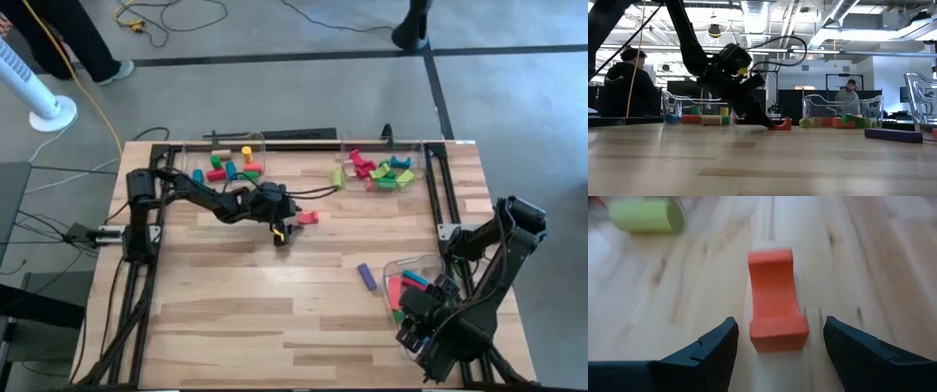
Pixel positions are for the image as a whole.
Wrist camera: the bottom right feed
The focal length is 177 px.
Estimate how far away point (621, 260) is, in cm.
16.8
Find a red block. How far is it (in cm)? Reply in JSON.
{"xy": [776, 299], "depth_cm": 11.2}
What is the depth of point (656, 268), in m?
0.16
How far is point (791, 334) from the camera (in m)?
0.09
